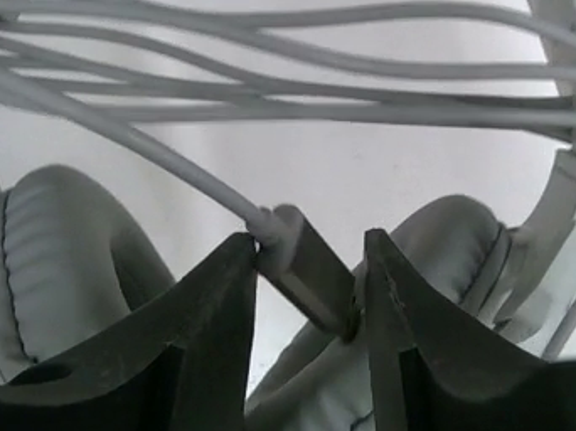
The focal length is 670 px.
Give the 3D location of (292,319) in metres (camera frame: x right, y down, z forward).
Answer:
(0.004, 0.078, 0.518)

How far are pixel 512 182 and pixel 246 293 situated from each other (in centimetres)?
51.3

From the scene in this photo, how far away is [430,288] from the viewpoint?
0.107 m

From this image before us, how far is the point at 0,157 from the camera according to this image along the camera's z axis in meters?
0.479

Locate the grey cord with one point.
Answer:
[330, 63]

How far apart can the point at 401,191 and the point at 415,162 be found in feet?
0.097

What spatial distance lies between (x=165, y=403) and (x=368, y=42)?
0.538 meters

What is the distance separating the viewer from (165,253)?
0.500 metres

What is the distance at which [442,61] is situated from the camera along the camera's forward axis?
1.953ft

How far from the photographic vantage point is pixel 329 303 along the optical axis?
0.518ft

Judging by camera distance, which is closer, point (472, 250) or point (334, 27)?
point (472, 250)

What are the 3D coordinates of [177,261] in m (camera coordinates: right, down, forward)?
(-0.080, 0.033, 0.501)

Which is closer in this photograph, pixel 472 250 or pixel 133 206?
pixel 472 250

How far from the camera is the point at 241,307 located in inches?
4.99

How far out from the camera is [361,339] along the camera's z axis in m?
0.169

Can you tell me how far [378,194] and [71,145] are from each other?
0.244 metres

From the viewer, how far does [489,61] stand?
0.611m
